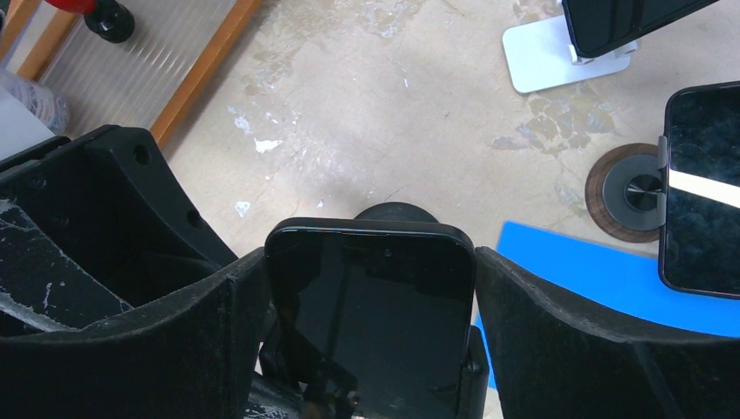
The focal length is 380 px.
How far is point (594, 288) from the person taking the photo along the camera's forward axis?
35.3cm

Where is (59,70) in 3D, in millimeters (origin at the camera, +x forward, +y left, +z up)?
(417, 354, 162)

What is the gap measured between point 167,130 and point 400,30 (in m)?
0.26

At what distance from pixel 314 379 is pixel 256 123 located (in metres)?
0.32

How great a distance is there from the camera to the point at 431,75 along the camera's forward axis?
1.250 feet

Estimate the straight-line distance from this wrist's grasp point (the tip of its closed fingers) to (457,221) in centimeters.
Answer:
24.1

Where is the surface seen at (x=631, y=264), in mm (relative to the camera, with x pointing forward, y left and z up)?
(349, -236, -46)

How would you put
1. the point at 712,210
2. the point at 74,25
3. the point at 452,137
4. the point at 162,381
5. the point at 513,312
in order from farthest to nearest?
the point at 74,25 → the point at 452,137 → the point at 712,210 → the point at 513,312 → the point at 162,381

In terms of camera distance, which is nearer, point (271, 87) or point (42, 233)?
point (42, 233)

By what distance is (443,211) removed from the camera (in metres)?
0.38

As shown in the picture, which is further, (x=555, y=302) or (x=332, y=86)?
(x=332, y=86)

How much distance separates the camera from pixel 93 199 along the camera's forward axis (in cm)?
14.0

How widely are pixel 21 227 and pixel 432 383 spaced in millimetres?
139

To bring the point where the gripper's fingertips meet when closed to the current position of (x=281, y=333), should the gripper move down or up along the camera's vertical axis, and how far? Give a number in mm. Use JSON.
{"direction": "down", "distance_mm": 30}

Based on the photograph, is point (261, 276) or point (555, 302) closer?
point (555, 302)

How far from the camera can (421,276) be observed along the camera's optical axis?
4.74 inches

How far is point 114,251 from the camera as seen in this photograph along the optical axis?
15.0 cm

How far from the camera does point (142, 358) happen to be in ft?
0.22

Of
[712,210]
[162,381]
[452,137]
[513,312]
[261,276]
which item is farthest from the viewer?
[452,137]

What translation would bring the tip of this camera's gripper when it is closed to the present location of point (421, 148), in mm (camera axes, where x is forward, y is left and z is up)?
(231, -47, 82)

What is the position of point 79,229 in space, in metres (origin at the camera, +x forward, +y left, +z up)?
(0.135, 0.107, -0.005)

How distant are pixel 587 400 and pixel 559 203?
32.8cm

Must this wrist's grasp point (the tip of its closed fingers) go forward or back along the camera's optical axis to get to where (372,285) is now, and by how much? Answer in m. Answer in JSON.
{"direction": "back", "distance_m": 0.025}

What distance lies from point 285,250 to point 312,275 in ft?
0.04

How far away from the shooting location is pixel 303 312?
135 mm

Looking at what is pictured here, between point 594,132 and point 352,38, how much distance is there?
10.15 inches

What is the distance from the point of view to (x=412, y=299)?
12.5 centimetres
